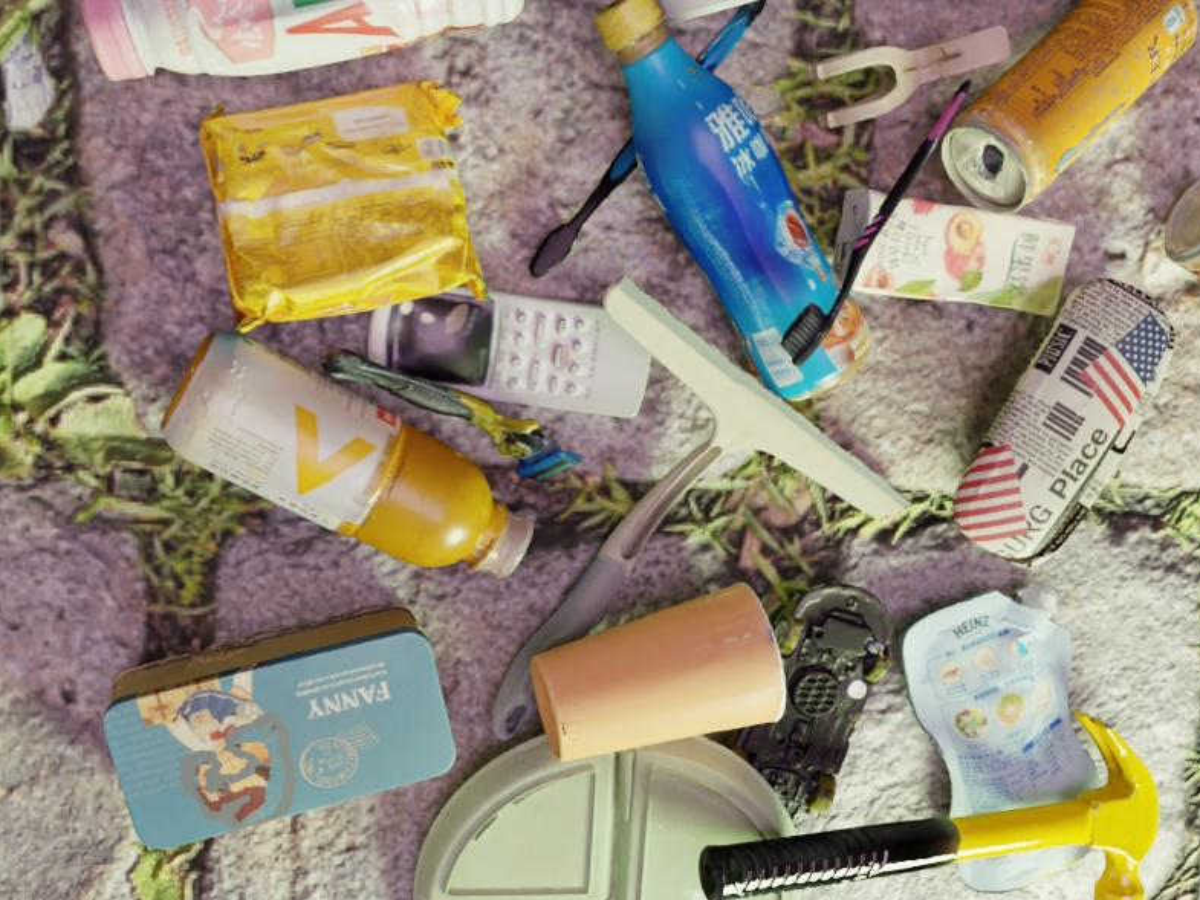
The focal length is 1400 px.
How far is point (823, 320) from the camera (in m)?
0.709
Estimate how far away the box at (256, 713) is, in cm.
74.3
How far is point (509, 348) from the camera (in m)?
0.728
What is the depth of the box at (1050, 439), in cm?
78.8
